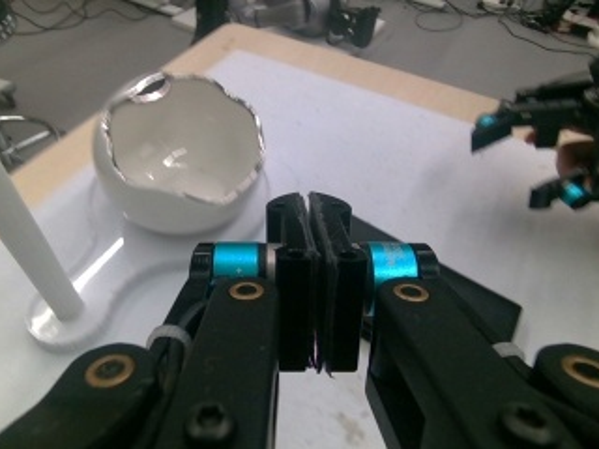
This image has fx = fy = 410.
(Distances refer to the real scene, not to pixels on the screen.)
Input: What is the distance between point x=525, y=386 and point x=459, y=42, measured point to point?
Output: It's about 244.2 centimetres.
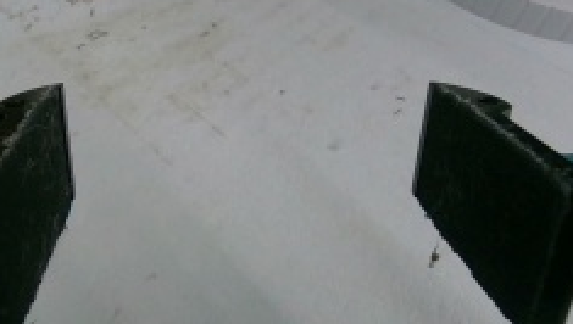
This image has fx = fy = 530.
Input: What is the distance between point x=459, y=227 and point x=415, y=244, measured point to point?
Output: It's about 7.4 centimetres.
